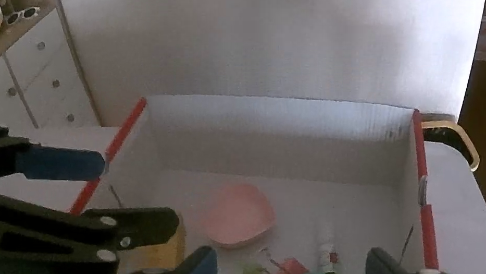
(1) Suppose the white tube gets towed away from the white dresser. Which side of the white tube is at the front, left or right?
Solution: right
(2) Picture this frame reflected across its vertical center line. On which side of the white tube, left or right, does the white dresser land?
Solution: right
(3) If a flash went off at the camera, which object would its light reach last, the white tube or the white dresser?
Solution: the white dresser
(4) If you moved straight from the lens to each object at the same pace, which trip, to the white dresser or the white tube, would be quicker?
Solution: the white tube
